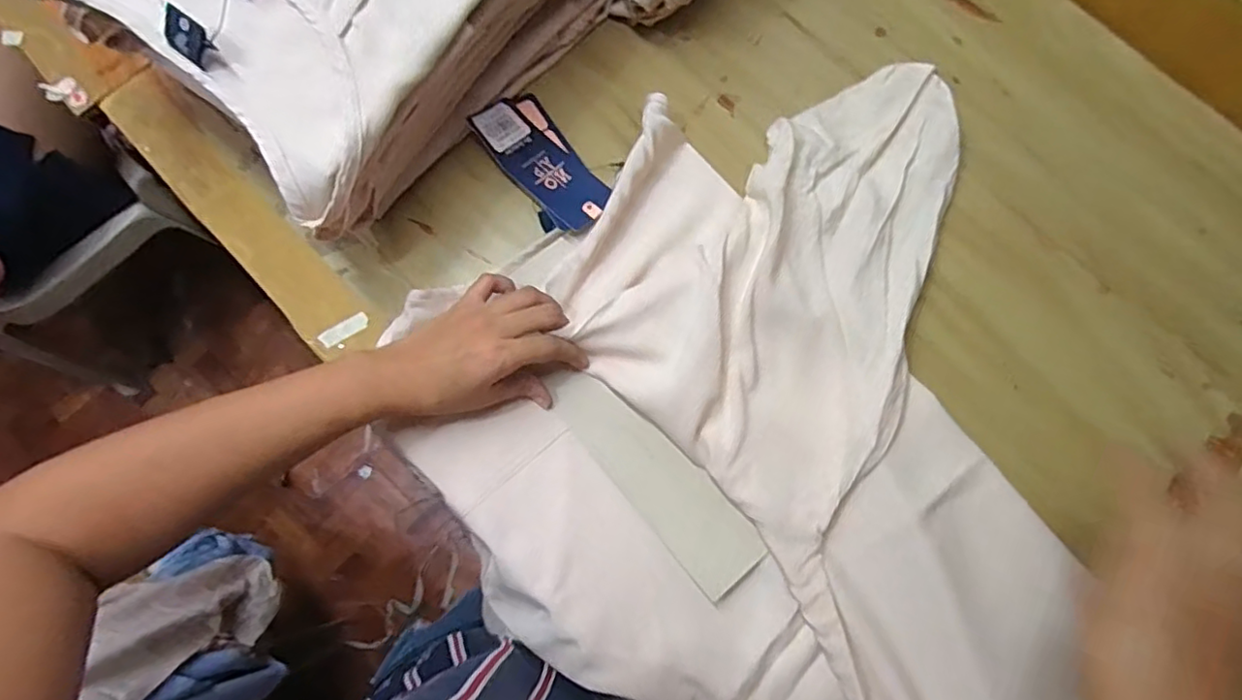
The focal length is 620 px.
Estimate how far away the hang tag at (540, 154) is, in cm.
45.5
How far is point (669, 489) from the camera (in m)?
0.407
